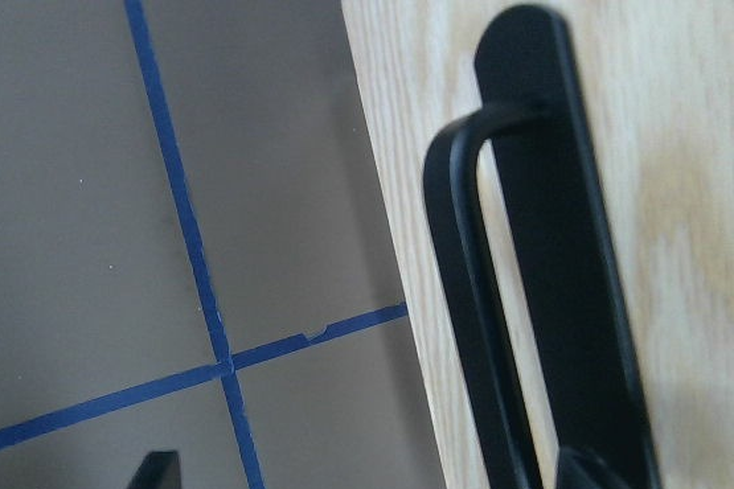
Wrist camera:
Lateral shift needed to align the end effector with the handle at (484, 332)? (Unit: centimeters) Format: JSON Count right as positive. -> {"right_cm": 2.6}
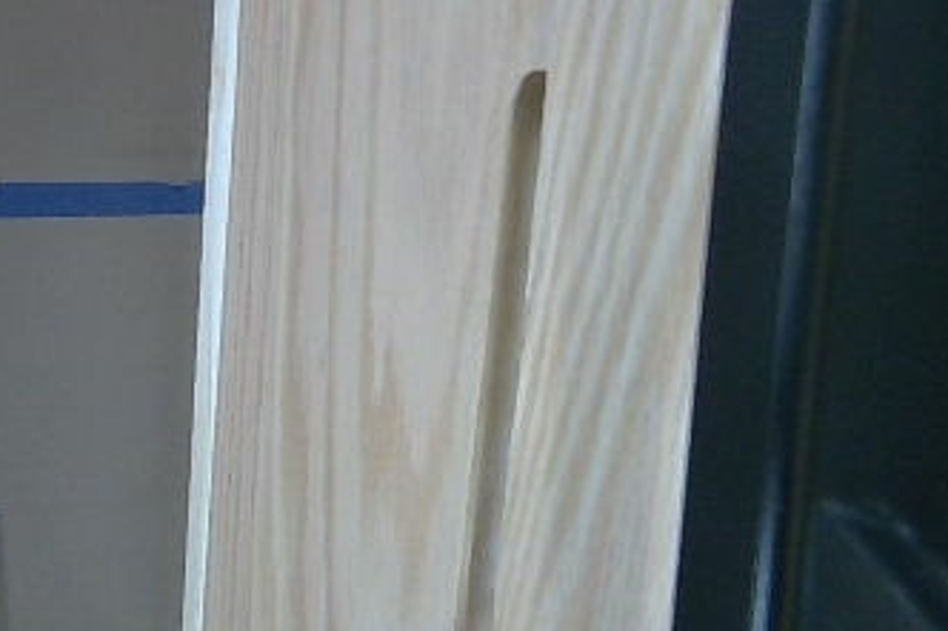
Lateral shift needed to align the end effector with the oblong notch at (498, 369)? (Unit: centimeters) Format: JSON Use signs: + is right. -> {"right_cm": 2.2}
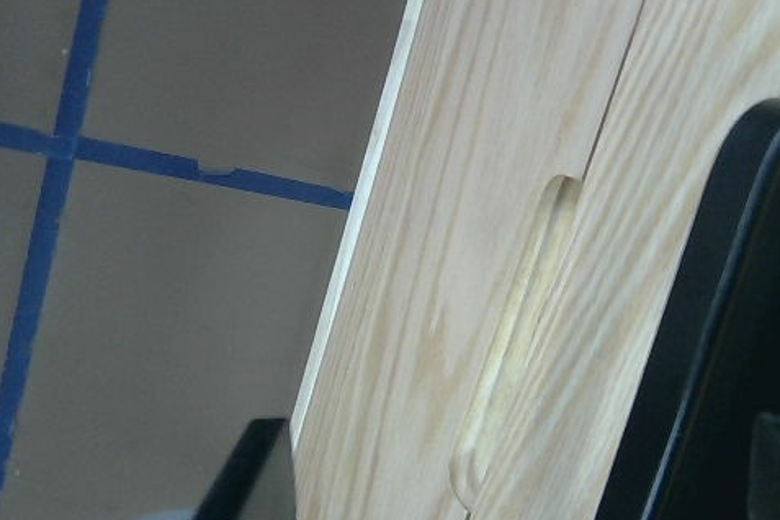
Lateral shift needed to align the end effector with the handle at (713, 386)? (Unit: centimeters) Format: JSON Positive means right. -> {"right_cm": 3.8}
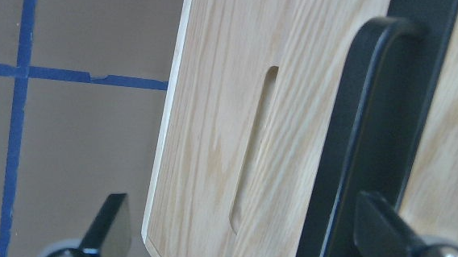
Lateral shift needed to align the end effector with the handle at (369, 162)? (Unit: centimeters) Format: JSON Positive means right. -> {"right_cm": 4.9}
